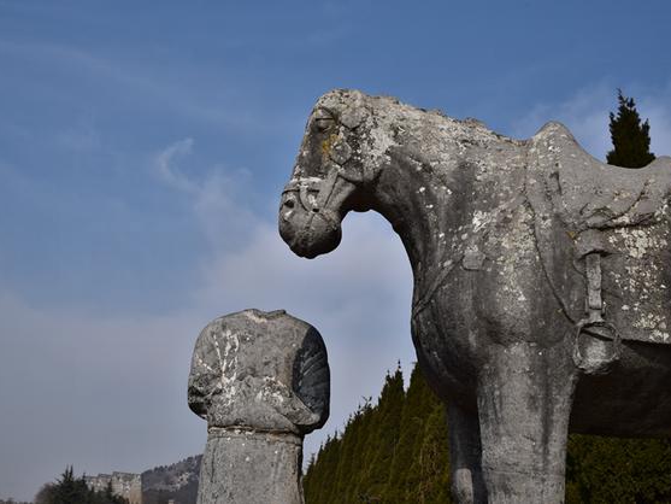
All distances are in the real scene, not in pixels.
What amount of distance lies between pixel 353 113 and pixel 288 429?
1.69 m

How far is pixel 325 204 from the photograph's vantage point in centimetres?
469

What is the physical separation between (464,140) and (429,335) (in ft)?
3.19

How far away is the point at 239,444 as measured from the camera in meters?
5.07

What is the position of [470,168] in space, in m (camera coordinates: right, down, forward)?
(0.63, -0.39, 4.57)

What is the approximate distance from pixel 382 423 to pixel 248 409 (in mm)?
21785

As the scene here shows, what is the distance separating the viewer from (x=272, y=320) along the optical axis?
5338 mm

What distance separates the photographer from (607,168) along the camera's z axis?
14.9 ft

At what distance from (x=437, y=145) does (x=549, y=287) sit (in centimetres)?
93

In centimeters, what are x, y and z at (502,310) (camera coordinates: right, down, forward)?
(71, 25, 413)

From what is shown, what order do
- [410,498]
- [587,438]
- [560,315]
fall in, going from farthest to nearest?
1. [410,498]
2. [587,438]
3. [560,315]

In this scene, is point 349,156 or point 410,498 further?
point 410,498

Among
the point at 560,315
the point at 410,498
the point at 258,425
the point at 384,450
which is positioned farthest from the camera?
the point at 384,450

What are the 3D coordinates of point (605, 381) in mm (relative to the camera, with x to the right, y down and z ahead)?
(1188, 570, 4269)

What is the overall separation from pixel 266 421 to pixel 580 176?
79.8 inches

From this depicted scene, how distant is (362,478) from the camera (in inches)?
1006

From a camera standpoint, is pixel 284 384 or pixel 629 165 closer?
pixel 284 384

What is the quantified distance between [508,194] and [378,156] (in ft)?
2.17

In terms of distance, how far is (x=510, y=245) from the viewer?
425 centimetres

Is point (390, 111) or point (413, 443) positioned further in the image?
point (413, 443)

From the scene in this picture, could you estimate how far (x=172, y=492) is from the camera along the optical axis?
48619 millimetres

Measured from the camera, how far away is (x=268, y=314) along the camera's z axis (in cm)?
540

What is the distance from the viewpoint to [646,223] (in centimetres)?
432
